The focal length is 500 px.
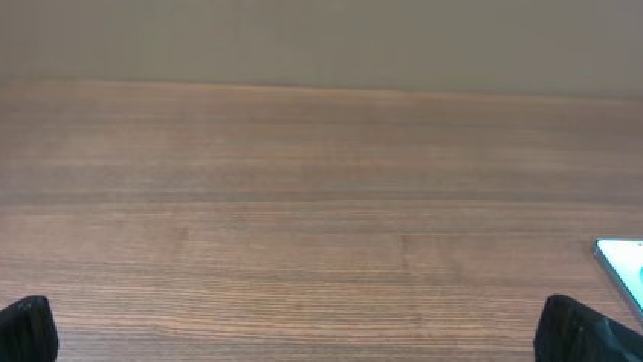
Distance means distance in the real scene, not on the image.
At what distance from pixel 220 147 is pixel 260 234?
0.14m

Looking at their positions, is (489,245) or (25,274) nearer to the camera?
(25,274)

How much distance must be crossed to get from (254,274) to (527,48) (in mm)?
462

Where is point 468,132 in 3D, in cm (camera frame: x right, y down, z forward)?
(16.1, -5.4, 54.9)

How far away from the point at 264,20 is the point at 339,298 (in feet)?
1.23

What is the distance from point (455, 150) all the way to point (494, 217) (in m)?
0.11

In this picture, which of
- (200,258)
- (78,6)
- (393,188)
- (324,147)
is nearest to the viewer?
(200,258)

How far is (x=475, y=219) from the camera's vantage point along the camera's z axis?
1.369ft

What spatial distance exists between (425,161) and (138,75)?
376mm

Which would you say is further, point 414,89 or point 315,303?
point 414,89

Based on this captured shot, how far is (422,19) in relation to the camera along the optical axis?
1.926 feet

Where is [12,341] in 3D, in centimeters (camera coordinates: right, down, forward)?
(-5.0, 2.6, 8.0)

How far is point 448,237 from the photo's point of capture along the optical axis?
39.6cm

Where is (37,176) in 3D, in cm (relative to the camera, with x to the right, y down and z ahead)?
(-25.5, -0.4, 43.3)

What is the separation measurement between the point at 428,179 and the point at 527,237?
0.331 ft

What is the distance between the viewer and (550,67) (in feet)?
2.06

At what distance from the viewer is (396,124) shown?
21.84 inches

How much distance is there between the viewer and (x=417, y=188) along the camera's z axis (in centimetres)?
45.2

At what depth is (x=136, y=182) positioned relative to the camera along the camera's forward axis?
433mm

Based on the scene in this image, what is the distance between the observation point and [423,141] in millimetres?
524

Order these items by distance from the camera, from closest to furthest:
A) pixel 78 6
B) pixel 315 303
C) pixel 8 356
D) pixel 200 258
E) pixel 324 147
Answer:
pixel 8 356 → pixel 315 303 → pixel 200 258 → pixel 324 147 → pixel 78 6

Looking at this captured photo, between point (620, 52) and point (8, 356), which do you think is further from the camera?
point (620, 52)

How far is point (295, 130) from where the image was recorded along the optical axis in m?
0.53
